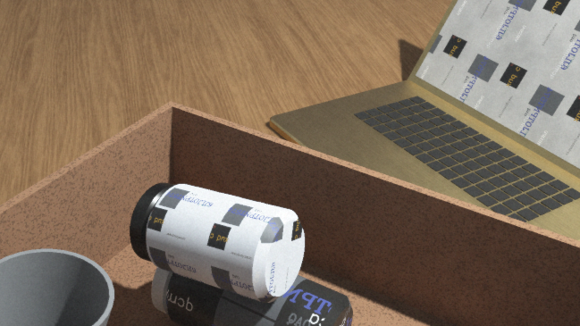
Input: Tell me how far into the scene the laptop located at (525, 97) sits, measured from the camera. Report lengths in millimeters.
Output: 843
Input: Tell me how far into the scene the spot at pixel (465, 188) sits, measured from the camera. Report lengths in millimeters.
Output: 748
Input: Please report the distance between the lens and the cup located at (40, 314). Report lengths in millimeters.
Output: 452
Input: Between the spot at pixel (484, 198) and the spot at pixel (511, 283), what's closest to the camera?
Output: spot at pixel (511, 283)
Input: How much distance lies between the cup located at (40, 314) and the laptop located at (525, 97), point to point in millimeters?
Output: 626
